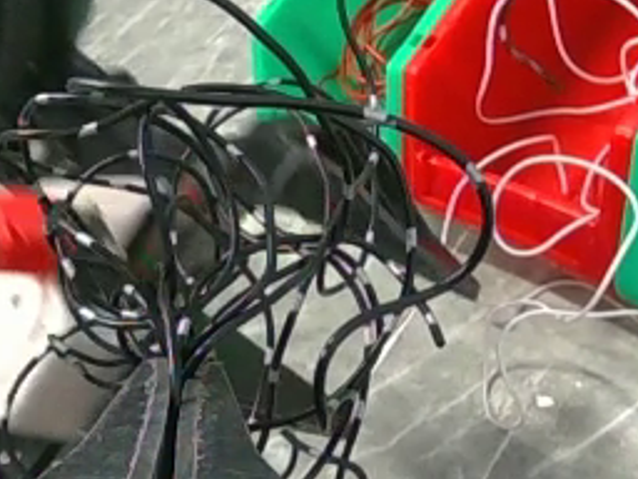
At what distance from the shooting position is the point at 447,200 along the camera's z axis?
1.503 ft

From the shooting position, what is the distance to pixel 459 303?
469mm

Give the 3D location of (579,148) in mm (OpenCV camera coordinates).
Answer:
(120, -42, 472)

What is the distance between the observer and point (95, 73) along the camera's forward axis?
0.33m

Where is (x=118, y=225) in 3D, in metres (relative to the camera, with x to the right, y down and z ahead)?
(-0.062, -0.004, 0.300)

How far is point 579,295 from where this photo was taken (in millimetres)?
438

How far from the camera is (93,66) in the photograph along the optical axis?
32.8cm

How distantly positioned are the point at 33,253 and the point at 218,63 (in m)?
0.44

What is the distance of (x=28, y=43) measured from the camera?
11.59 inches

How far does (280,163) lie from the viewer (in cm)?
28.2

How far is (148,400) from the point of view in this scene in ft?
0.40

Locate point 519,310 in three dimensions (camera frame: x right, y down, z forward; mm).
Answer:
(89, 32, 449)

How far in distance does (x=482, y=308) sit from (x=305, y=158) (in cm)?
20.0

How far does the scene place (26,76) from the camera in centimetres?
30.6
